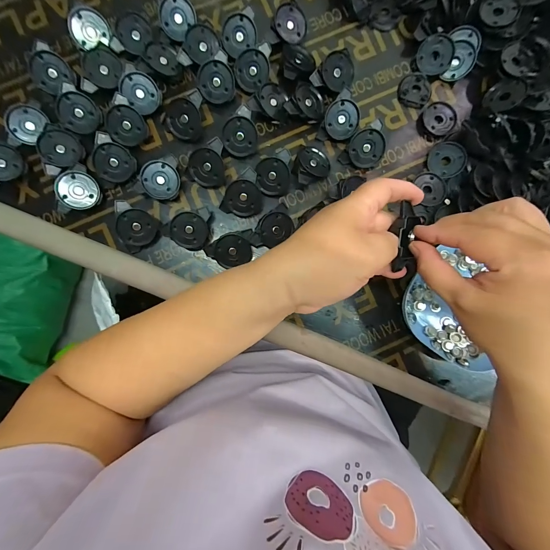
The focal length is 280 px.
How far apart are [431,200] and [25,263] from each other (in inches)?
43.85

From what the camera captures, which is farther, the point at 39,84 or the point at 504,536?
the point at 39,84

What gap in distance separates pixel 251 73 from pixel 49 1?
272mm

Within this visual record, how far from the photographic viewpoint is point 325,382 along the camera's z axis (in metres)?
0.30

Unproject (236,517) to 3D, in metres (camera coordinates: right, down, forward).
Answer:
(-0.023, 0.144, 0.164)

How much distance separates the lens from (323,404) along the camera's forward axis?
26.9 centimetres

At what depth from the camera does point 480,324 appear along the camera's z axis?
195mm

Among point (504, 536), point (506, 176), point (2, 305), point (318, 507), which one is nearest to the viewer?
point (318, 507)

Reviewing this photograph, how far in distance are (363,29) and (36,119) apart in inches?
16.51

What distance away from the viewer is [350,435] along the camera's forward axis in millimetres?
233

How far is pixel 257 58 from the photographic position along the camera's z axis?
326 mm

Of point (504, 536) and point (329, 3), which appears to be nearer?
point (504, 536)

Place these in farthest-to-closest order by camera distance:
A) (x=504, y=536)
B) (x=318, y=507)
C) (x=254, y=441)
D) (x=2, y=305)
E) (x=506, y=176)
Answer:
(x=2, y=305)
(x=506, y=176)
(x=504, y=536)
(x=254, y=441)
(x=318, y=507)

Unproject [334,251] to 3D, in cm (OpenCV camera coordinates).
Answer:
(3.6, -1.5, 17.1)

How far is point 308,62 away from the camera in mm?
340

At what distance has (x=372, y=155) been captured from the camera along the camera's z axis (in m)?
0.34

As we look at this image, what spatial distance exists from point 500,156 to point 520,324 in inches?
9.83

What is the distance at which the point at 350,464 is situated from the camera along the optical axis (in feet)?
0.68

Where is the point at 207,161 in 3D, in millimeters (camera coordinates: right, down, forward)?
(-79, -134, 326)

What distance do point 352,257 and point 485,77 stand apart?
1.222 ft

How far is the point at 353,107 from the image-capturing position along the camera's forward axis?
0.33m

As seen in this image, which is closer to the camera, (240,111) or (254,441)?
(254,441)

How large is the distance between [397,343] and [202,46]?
1.421ft
